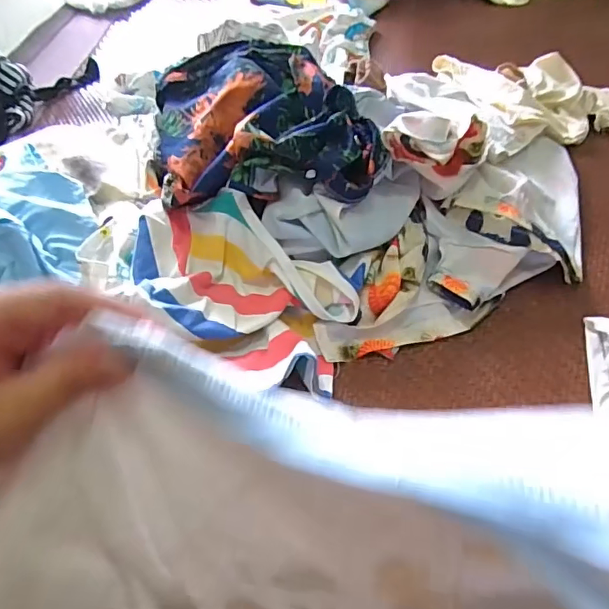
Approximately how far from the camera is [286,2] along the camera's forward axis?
1024mm

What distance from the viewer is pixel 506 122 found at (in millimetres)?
651

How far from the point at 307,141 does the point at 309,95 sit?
0.292 ft

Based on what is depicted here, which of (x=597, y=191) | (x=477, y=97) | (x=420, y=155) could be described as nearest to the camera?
(x=420, y=155)

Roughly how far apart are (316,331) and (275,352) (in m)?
0.045

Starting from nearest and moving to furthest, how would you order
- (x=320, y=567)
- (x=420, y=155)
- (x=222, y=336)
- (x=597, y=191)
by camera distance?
(x=320, y=567) → (x=222, y=336) → (x=420, y=155) → (x=597, y=191)

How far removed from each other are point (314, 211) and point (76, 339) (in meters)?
0.332

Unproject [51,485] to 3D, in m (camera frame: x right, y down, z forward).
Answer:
(-0.106, 0.076, 0.214)

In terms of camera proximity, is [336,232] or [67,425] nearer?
[67,425]

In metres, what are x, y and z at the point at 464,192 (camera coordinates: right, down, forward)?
(0.174, -0.122, 0.554)

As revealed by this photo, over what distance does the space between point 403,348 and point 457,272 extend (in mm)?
96

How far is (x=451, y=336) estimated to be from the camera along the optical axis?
0.512m

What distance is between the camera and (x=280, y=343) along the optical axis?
0.490m

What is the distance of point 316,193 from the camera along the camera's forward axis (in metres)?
0.512

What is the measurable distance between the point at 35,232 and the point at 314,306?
324 millimetres

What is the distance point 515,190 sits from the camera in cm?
54.1

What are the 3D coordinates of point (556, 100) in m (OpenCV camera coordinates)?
(0.364, -0.295, 0.737)

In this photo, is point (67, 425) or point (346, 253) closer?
point (67, 425)

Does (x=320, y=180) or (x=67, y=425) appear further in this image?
(x=320, y=180)

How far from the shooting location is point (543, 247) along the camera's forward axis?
52.3cm

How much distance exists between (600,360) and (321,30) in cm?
74.1

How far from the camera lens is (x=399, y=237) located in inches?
20.82

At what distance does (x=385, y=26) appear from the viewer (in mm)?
990
